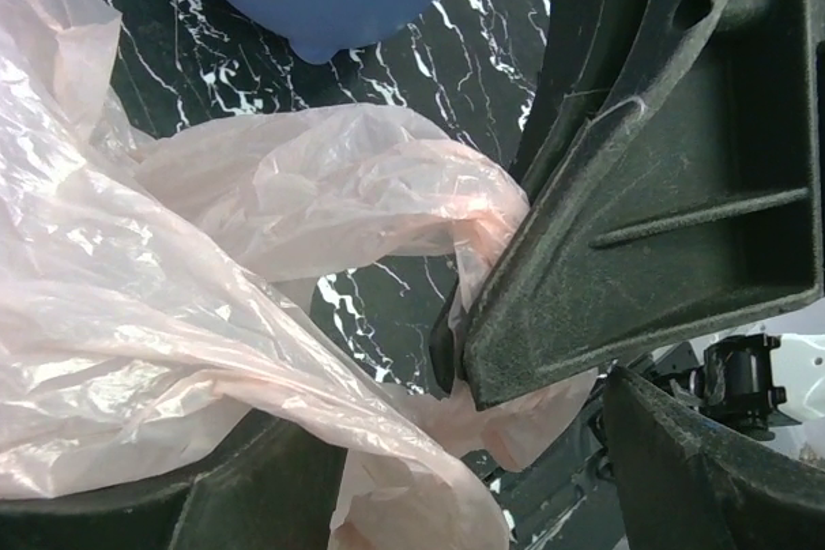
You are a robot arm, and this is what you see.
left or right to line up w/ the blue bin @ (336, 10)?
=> I'm going with left.
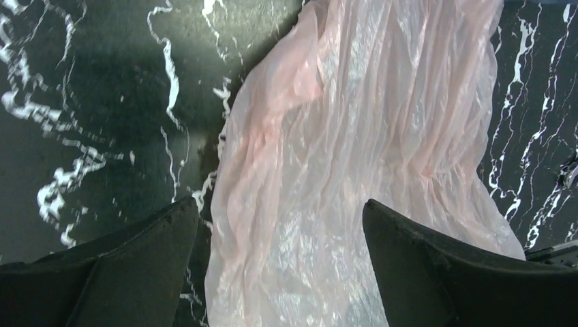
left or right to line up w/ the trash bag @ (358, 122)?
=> I'm going with right.
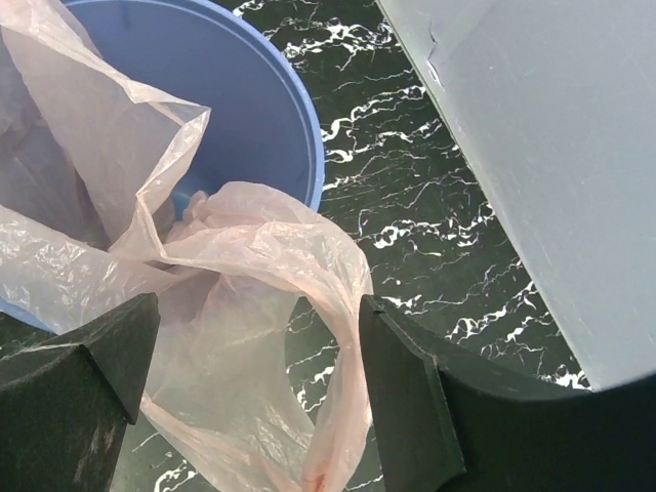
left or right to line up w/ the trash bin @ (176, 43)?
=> I'm going with left.
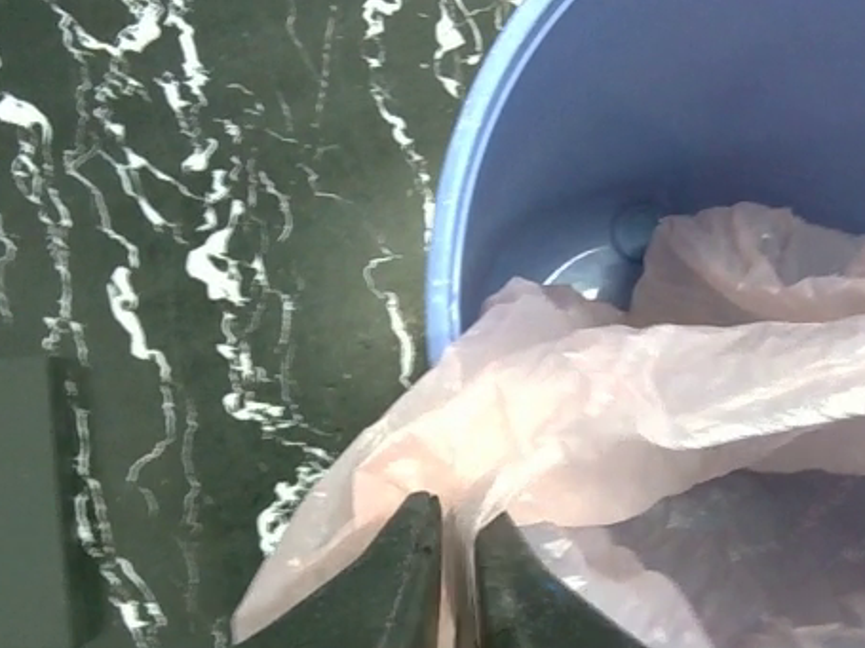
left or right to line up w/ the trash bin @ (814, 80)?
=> I'm going with right.
